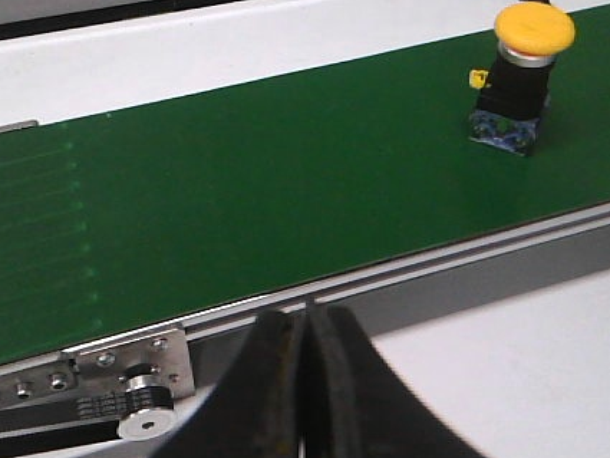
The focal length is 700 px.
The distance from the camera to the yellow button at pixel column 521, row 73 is 34.9 cm.
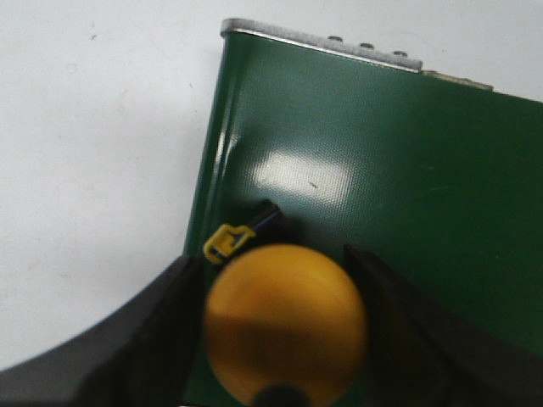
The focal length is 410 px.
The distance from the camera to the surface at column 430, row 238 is 17.5 cm.
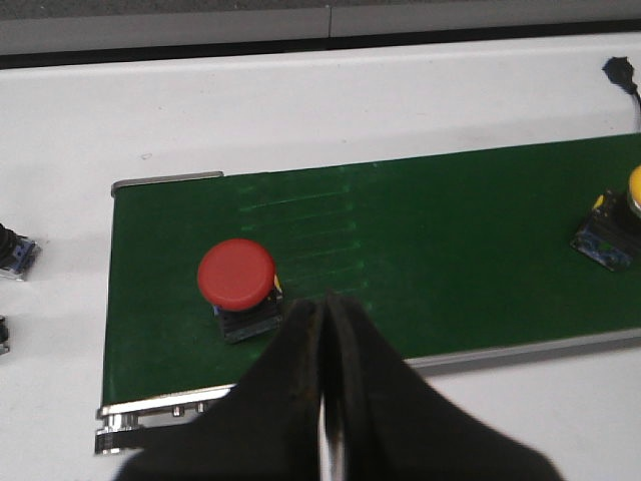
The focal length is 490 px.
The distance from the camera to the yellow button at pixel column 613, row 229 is 33.0 cm.
